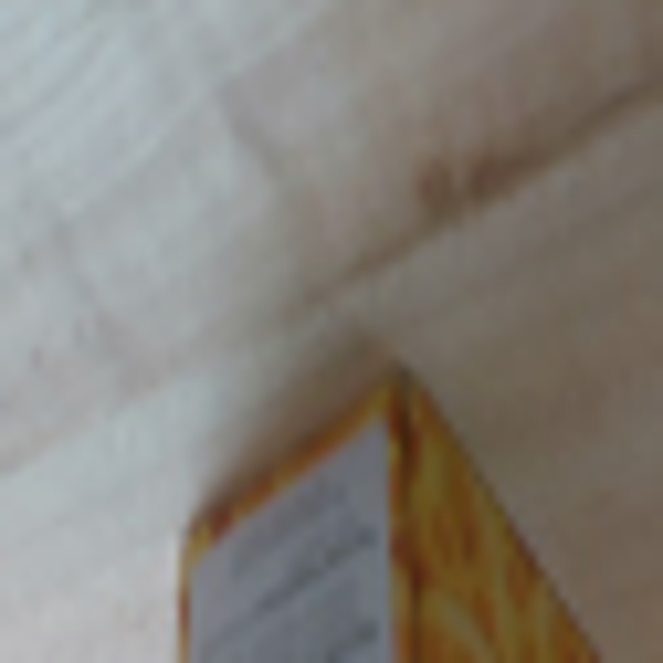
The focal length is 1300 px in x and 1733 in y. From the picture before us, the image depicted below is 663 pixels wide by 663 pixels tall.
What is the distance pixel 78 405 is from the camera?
0.513ft

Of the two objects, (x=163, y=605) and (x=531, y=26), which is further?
(x=163, y=605)

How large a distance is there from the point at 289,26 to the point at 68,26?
22mm

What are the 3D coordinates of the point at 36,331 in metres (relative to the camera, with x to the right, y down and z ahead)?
(-0.035, 0.000, 0.150)

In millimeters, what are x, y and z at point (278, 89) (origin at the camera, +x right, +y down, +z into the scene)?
(-5, -19, 134)

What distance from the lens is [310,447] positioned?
0.156 m

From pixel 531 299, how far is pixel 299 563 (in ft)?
0.112

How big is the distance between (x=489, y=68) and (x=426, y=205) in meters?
0.014

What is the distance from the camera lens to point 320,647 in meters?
0.140

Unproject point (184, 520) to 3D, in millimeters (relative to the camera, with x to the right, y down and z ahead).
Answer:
(-19, 18, 167)

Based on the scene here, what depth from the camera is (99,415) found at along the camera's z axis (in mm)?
157

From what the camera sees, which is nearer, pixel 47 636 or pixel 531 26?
pixel 531 26

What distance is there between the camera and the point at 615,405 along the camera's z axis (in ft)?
0.512

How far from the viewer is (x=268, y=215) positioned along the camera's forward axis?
14.2 centimetres

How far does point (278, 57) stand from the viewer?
13.2cm

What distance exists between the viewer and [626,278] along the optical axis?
0.480ft

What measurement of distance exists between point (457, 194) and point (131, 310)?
39 millimetres

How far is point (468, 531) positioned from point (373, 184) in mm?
34

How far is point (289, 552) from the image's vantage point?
0.491 feet

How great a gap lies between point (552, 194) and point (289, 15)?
0.106 ft
